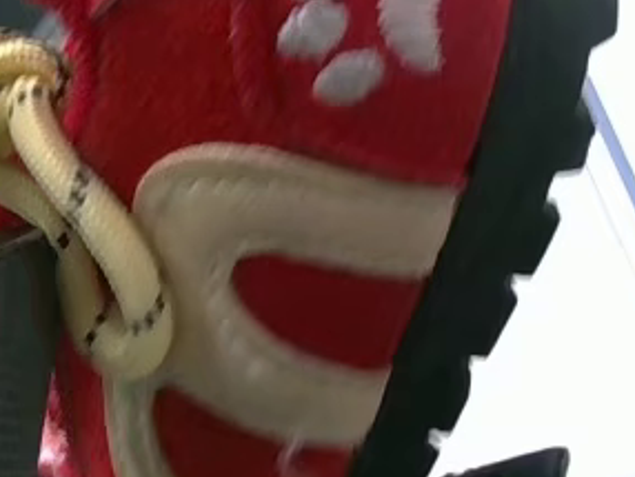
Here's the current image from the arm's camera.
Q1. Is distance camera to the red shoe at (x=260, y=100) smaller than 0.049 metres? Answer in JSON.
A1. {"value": false}

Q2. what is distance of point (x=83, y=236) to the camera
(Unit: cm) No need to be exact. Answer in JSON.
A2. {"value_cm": 9}

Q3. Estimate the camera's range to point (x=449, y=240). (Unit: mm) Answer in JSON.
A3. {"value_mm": 102}

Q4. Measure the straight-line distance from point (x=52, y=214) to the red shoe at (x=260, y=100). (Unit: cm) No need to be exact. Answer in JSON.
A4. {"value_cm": 3}

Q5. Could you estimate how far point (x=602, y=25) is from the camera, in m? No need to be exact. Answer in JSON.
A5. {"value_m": 0.10}

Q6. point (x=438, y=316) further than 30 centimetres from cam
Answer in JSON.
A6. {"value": false}

